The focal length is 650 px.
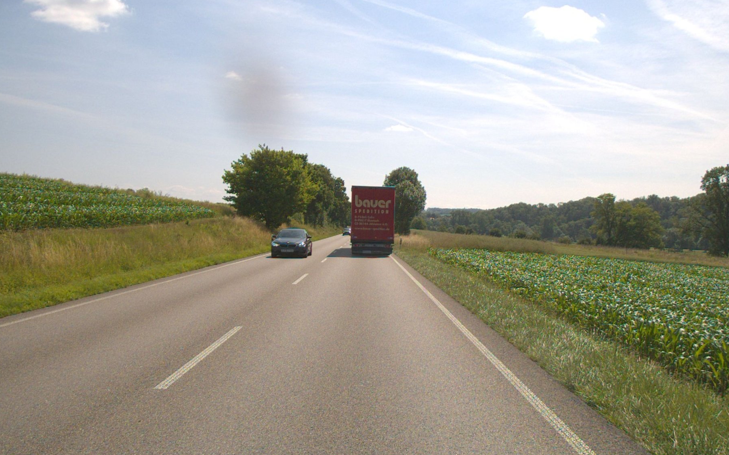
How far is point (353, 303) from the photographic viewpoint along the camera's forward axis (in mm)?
13458

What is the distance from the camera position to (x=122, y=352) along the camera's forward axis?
7.90 meters

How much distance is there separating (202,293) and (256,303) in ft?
7.90

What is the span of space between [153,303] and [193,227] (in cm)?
2922

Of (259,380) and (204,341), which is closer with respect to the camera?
(259,380)

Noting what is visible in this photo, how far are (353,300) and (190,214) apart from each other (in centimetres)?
3605

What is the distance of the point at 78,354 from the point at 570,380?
5618 mm

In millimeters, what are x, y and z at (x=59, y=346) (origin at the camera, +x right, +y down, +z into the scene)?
(-3903, 1457, 8422)

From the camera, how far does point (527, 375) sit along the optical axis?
692 cm

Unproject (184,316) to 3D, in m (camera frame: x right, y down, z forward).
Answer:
(-3.11, 1.46, 11.32)

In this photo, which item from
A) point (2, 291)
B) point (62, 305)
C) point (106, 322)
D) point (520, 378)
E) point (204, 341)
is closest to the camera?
point (520, 378)

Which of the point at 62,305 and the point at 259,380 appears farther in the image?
the point at 62,305

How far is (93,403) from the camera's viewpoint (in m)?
5.71

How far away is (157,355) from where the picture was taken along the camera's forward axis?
25.8 feet

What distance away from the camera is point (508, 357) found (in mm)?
7973

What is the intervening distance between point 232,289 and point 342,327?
671 cm

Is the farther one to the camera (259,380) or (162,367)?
(162,367)

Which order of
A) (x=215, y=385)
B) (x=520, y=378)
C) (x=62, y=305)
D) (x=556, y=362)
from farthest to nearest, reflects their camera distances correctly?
(x=62, y=305) → (x=556, y=362) → (x=520, y=378) → (x=215, y=385)

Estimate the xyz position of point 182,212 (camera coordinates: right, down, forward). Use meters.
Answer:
(-12.50, -0.96, 45.02)

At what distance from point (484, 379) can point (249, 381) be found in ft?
7.95

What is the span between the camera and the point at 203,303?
1329cm

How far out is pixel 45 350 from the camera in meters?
8.07

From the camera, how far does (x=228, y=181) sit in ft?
225
